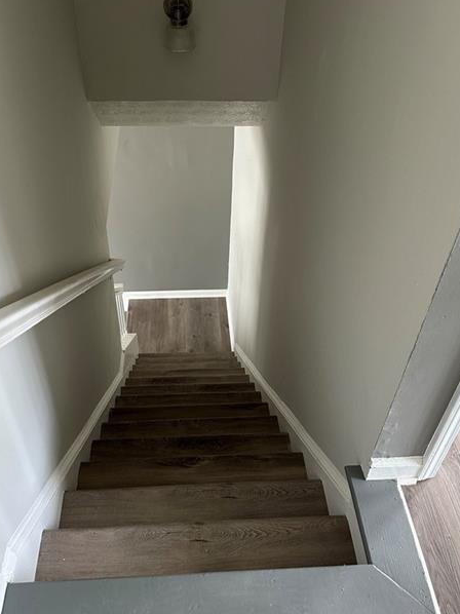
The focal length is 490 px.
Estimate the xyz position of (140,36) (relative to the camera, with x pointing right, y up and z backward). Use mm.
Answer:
(-434, 1305, -2326)

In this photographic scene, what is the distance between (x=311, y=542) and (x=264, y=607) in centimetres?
30

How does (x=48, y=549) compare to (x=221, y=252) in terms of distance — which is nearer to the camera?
(x=48, y=549)

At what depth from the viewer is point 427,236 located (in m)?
0.97

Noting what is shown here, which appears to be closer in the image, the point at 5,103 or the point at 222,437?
the point at 5,103

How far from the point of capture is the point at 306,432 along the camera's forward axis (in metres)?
2.05

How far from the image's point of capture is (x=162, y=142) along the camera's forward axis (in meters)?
4.81

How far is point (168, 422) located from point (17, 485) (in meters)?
1.23

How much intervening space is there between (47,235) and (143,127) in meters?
3.31

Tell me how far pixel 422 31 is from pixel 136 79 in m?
1.81

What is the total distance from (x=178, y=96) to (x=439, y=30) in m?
1.84

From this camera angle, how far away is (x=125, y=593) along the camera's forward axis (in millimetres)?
1249

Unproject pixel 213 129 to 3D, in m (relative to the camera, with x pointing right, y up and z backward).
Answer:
(-0.17, 1.73, -4.73)

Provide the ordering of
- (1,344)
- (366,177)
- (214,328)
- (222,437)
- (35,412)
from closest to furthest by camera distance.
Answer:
1. (1,344)
2. (366,177)
3. (35,412)
4. (222,437)
5. (214,328)

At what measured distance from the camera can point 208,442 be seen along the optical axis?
2271mm

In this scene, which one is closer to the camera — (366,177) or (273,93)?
(366,177)

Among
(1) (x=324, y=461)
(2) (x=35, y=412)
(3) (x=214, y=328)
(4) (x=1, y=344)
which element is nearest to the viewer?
(4) (x=1, y=344)

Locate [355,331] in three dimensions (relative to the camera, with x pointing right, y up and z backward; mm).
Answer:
(364, -70, -1419)

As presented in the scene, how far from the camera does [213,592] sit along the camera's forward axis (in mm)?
1259

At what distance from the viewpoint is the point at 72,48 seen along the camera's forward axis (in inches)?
84.7

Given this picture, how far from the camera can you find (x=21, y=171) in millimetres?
1419

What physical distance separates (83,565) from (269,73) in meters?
2.31

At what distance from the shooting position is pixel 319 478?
5.98ft
